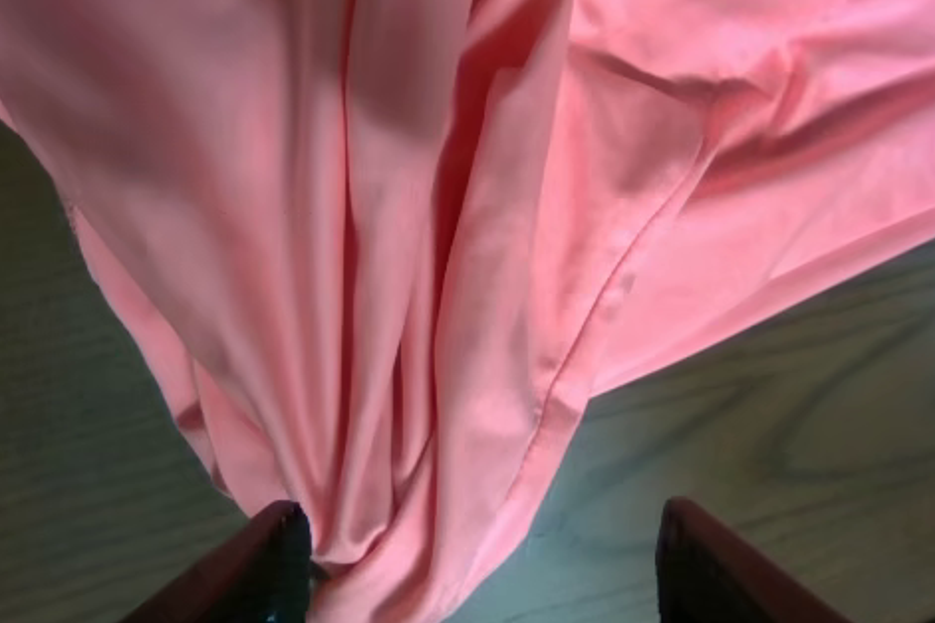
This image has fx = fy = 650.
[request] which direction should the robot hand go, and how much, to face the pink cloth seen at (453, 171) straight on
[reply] Left: 3 millimetres, up: 31 millimetres.
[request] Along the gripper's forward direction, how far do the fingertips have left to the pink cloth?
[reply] Roughly 88 millimetres.
